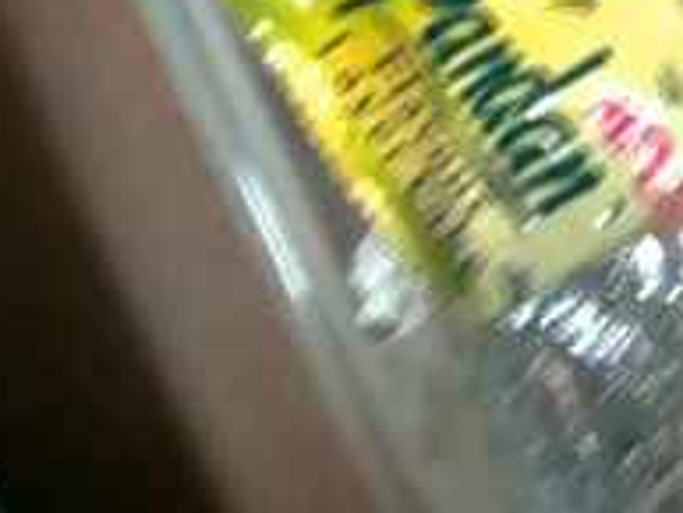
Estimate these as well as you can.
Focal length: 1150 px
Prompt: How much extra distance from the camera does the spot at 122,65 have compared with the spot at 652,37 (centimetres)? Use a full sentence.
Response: The spot at 122,65 is farther from the camera than the spot at 652,37 by 6.5 centimetres.

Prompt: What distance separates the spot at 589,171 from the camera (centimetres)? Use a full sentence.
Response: The spot at 589,171 has a depth from the camera of 15.6 centimetres.

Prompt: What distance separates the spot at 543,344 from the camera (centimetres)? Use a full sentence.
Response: The camera sees the spot at 543,344 at a depth of 15.5 centimetres.

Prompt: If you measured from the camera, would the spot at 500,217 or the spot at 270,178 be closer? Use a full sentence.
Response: Out of the spot at 500,217 and the spot at 270,178, closest to the camera is the spot at 500,217.

